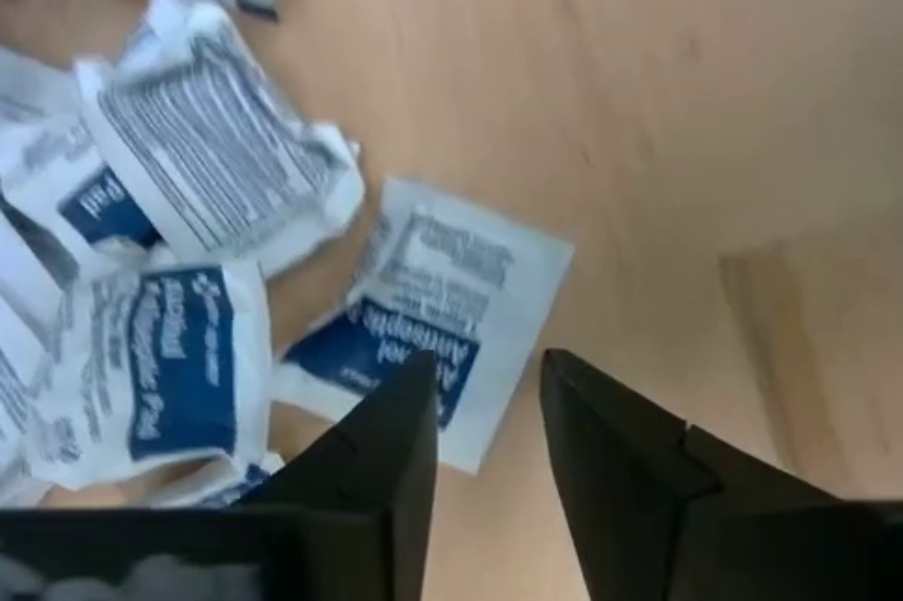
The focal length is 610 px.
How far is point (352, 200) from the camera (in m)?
0.11
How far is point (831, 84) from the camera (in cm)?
9.9
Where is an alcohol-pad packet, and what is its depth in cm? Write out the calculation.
Position in the image: (458, 276)
Edge pixels: (350, 290), (523, 364)
Span in pixels = √((523 − 350)² + (364 − 290)²) = 188 px
Actual span ≈ 3.6 cm
Depth = focal length × actual span / span in pixels = 610 × 3.6 / 188 = 11.7 cm
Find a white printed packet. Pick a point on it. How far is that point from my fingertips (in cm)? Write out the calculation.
Where the fingertips would meet: pixel (502, 387), depth ≈ 10.9 cm
White printed packet: pixel (239, 177), depth ≈ 11.0 cm
Ahead = object depth − fingertip depth = 11.0 − 10.9 = 0.1 cm
Right of the fingertips ≈ -4.7 cm
Down from the fingertips ≈ -3.8 cm
Straight-line distance = √(ahead² + right² + down²) = √(0.1² + (-4.7)² + (-3.8)²) = 6.0 cm
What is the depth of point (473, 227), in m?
0.11
